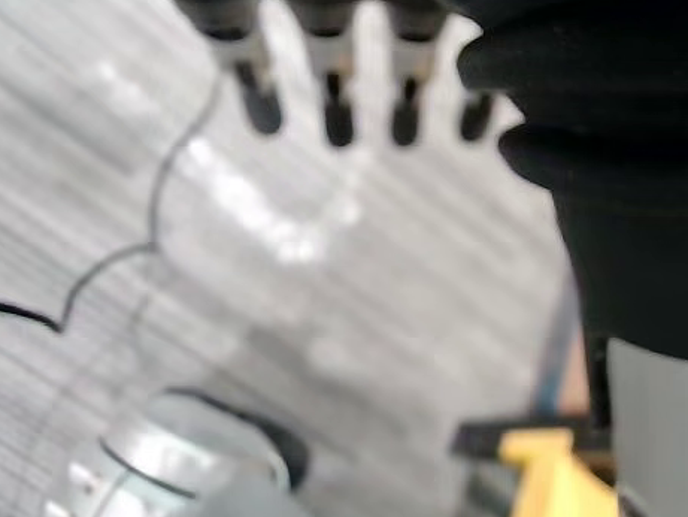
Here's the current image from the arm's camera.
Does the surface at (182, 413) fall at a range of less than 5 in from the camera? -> No.
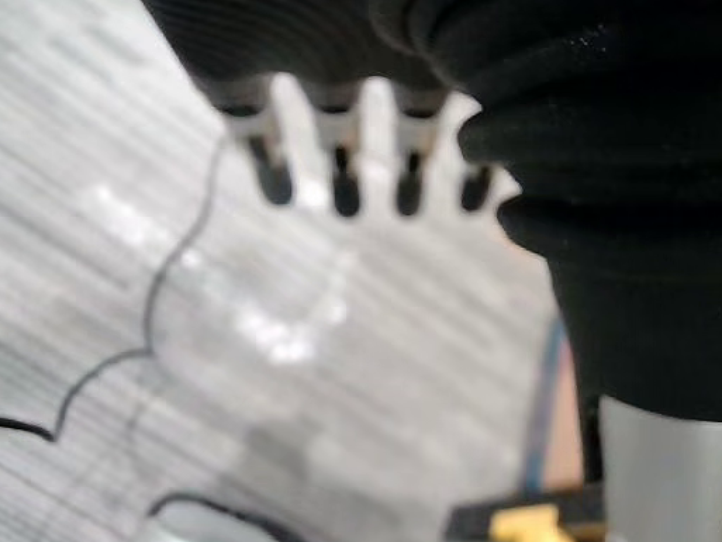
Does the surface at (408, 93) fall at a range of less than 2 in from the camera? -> No.
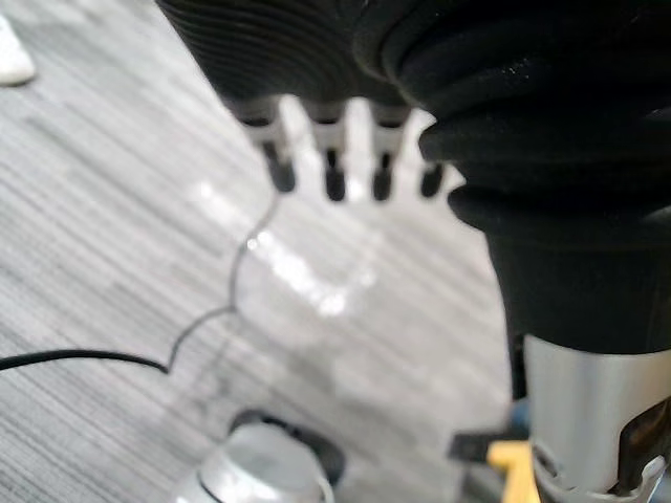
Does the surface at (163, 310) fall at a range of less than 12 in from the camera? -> No.
